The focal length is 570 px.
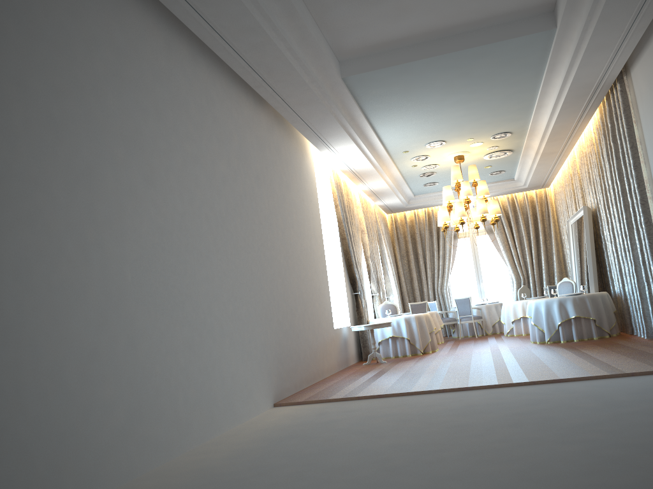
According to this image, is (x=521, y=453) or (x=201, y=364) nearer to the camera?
(x=521, y=453)

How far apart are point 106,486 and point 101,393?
628 millimetres

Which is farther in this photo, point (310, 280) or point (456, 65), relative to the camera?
point (310, 280)

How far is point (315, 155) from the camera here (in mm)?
11089

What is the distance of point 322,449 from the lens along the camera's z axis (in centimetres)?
438

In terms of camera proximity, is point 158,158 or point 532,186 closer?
point 158,158

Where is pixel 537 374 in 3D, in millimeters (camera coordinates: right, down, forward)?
(2513, 1555, 6744)

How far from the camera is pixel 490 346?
38.5 feet

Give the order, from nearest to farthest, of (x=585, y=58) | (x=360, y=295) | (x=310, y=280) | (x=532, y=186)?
1. (x=585, y=58)
2. (x=310, y=280)
3. (x=360, y=295)
4. (x=532, y=186)

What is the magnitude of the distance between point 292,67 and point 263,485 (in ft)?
16.4

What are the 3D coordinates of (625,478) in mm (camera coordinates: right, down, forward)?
(1535, 1202, 2900)

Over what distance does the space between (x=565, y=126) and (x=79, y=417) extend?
1007 cm

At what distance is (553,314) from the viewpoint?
35.1ft

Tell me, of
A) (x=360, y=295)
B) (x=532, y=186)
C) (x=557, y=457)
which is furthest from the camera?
(x=532, y=186)

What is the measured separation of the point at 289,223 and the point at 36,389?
5.64m

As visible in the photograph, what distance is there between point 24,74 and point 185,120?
87.9 inches

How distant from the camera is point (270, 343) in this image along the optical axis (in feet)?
23.7

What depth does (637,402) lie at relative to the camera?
15.4ft

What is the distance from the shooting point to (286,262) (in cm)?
833

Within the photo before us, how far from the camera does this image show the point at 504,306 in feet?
46.8

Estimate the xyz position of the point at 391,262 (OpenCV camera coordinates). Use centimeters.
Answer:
(189, 53, 1656)

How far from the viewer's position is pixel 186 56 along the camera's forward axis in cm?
613

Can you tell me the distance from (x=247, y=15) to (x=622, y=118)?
256 inches
